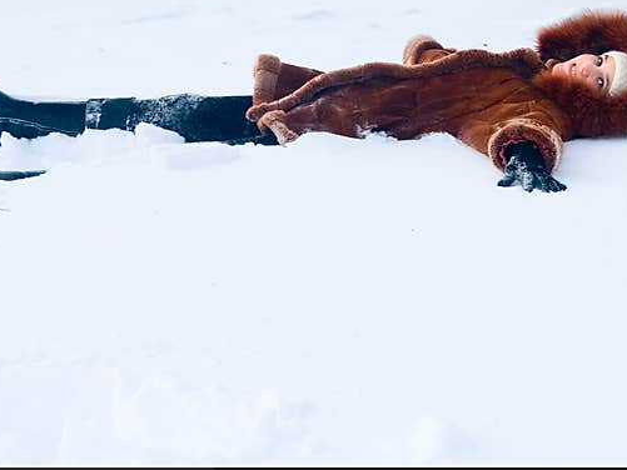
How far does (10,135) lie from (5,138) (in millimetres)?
21

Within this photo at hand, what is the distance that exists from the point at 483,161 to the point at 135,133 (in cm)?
132

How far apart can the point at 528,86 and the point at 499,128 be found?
351mm

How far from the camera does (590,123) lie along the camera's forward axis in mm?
4215

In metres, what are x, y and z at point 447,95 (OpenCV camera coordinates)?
(0.48, -0.50, 4.29)

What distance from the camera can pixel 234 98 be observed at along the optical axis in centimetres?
454

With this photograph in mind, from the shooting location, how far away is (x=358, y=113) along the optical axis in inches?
169

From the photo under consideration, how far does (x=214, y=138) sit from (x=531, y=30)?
92.6 inches

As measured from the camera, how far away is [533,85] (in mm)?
4227

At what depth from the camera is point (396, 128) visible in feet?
14.1

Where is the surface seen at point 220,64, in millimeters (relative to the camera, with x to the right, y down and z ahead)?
(-446, -823, 5771)

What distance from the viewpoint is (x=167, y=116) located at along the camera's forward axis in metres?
4.47

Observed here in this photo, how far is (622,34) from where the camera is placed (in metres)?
4.38

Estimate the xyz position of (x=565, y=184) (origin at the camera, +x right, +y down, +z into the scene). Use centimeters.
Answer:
(80, -16, 377)

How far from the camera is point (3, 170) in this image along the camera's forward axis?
14.5 feet

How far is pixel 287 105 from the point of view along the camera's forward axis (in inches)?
170
